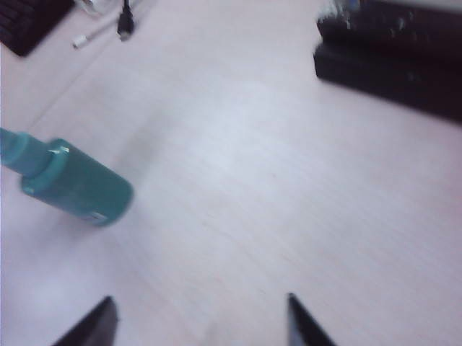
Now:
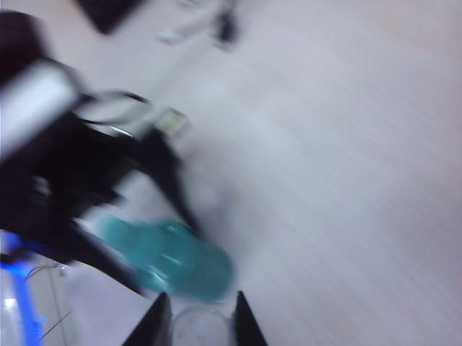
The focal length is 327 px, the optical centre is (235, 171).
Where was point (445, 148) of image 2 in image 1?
[284, 59]
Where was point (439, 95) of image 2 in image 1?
[279, 27]
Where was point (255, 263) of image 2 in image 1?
[150, 184]
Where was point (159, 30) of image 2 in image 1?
[70, 40]
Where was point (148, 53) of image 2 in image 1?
[60, 59]
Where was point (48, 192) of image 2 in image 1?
out of view
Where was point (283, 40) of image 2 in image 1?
[169, 21]
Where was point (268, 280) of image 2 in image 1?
[161, 192]
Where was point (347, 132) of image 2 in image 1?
[218, 69]
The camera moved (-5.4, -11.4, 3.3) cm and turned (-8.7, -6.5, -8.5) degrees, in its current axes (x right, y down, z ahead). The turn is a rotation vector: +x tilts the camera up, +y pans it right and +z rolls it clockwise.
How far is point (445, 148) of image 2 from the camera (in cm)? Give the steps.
In image 1: (284, 59)
Lens distortion: small
Corrected for the turn = (284, 59) rotated by (8.7, 6.5, 8.5) degrees = (349, 8)
Disparity in y = 8 - 148 = -140 px
Pixels from centre = 8 - 171 = -163 px
Depth = (focal length * move down - pixels from centre * move ahead) / disparity = (327 * (-11.4) - (-163) * 3.3) / (-140) = (-3727.8 - (-537.9)) / (-140) = -3189.9 / (-140) = 22.8 cm
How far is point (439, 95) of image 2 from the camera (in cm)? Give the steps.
In image 1: (279, 27)
Lens distortion: small
Corrected for the turn = (279, 27) rotated by (8.7, 6.5, 8.5) degrees = (350, -30)
Disparity in y = -30 - 95 = -125 px
Pixels from centre = -30 - 171 = -201 px
Depth = (focal length * move down - pixels from centre * move ahead) / disparity = (327 * (-11.4) - (-201) * 3.3) / (-125) = (-3727.8 - (-663.3)) / (-125) = -3064.5 / (-125) = 24.5 cm
